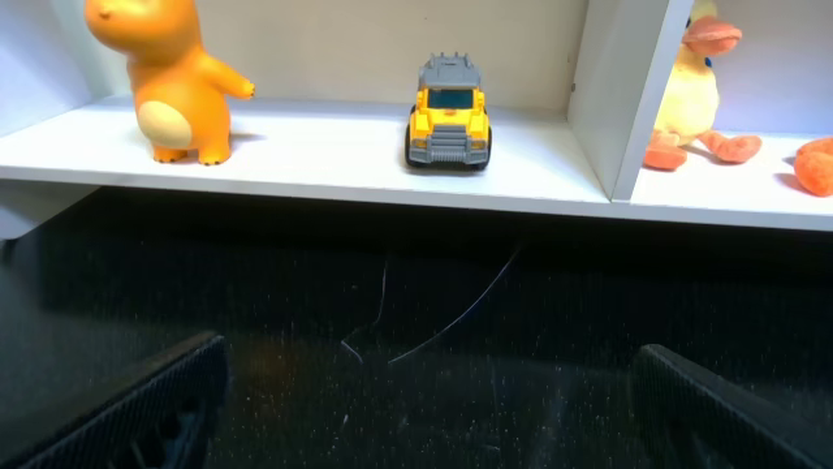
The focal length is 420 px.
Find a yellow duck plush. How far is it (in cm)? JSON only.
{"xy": [712, 37], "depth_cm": 29.8}
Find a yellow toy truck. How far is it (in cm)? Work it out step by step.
Location: (449, 129)
Opposite edges: (412, 108), (486, 113)
Span in pixels = sqrt((486 - 412)^2 + (113 - 108)^2) = 74 px
Actual span: about 5.3 cm
Distance from the camera = focal length * actual span / span in pixels = 420 * 5.3 / 74 = 30.1 cm
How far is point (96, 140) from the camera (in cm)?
38.1
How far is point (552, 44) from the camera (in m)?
0.40
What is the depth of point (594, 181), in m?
0.31
